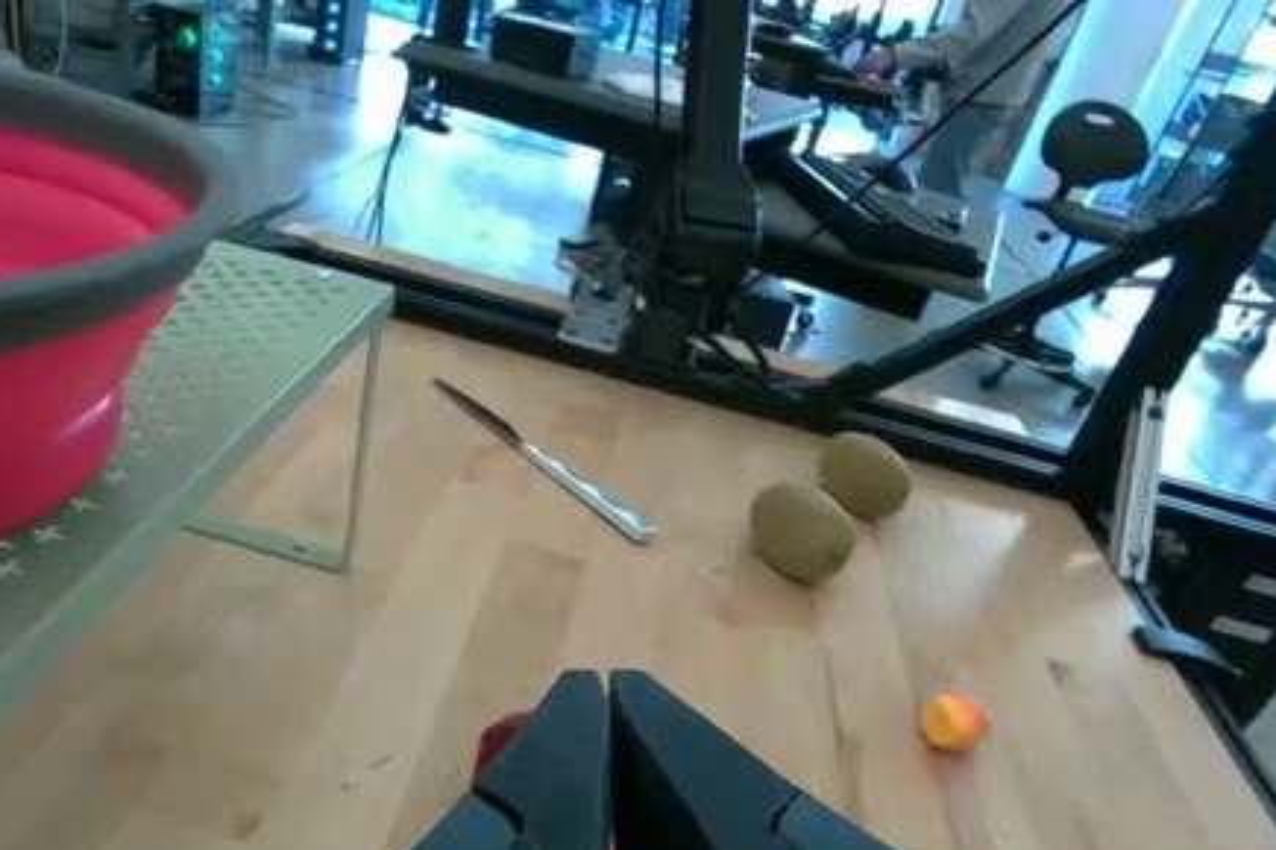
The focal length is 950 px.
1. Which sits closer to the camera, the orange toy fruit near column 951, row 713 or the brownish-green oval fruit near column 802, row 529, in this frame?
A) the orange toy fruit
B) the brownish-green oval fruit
A
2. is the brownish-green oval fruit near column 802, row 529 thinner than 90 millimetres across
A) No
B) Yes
B
